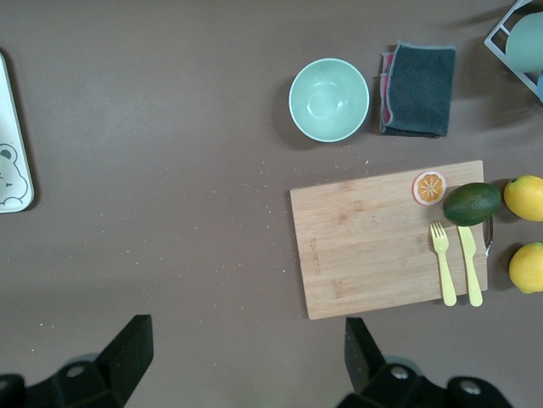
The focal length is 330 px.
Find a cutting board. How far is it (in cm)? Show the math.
Pixel: (368, 258)
Edge pixels: (385, 175), (405, 303)
Size in pixels = sqrt((405 - 385)^2 + (303 - 175)^2) = 130 px
Real size ≈ 23.4 cm
Depth = focal length * real size / size in pixels = 330 * 23.4 / 130 = 59.4 cm
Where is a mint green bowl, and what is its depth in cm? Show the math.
Pixel: (328, 98)
Edge pixels: (329, 58), (329, 141)
Size in pixels = 141 - 58 = 83 px
Real size ≈ 12.0 cm
Depth = focal length * real size / size in pixels = 330 * 12.0 / 83 = 47.7 cm
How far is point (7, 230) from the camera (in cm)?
56.0
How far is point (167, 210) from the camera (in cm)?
56.1
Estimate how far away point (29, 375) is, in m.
0.603
